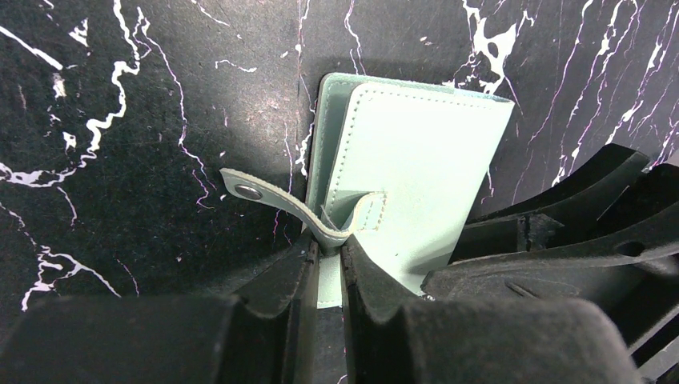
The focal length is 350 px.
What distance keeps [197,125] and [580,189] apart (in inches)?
7.21

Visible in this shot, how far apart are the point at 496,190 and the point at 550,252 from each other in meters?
0.071

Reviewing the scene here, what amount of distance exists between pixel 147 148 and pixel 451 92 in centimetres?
11.2

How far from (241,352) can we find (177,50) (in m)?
0.092

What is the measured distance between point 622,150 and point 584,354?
196mm

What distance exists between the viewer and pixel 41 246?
0.349ft

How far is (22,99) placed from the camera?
8.9 centimetres

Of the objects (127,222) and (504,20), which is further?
(504,20)

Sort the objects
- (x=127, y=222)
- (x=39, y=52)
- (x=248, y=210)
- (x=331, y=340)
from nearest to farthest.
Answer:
(x=39, y=52) → (x=127, y=222) → (x=248, y=210) → (x=331, y=340)

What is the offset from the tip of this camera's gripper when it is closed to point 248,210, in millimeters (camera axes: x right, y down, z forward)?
(-31, -12, -14)

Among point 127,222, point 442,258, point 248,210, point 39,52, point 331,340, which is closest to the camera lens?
point 39,52

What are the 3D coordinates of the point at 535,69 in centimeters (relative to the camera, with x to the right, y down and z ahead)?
(10.5, -6.6, 17.9)

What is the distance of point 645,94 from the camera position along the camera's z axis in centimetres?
24.8

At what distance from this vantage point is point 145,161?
110 mm

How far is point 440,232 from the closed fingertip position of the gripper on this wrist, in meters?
0.053

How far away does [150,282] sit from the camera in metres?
0.129

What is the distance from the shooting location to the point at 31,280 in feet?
0.358

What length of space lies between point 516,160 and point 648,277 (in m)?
0.089

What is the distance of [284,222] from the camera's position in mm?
146

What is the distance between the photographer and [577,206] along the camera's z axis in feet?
0.574

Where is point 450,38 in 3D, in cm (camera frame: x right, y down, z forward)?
(4.9, -6.6, 14.5)

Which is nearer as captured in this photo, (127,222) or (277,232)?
(127,222)

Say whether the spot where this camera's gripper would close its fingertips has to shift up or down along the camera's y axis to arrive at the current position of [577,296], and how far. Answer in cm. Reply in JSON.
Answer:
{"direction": "down", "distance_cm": 2.6}

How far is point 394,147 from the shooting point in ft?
0.429

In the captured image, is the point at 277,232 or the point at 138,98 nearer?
the point at 138,98

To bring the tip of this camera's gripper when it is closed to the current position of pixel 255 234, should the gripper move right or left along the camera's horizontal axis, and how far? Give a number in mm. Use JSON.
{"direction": "left", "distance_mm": 30}

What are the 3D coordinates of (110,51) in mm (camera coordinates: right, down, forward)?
(-61, -39, 93)
